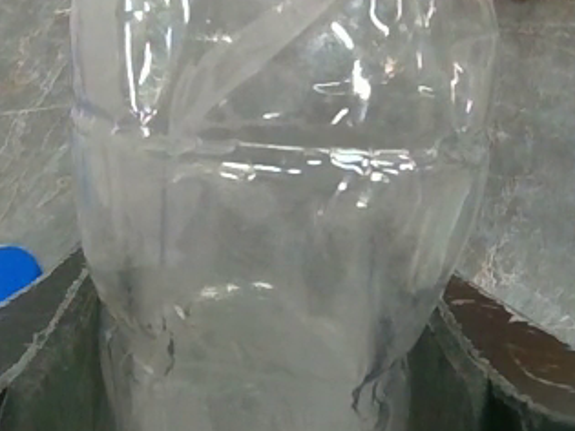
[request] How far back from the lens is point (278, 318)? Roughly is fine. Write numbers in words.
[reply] Nine centimetres.
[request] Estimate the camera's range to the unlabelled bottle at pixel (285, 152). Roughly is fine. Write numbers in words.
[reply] Eight centimetres.
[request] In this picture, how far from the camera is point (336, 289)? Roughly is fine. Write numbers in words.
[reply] Nine centimetres.
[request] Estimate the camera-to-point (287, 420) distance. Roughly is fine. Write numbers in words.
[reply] Ten centimetres.
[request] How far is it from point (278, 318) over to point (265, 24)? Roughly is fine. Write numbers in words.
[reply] Three centimetres.
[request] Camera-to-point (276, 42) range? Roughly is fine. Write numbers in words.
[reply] Eight centimetres.
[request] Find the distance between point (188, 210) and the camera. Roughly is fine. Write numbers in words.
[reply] Nine centimetres.
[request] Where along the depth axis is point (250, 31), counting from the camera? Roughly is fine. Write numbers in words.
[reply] Eight centimetres.
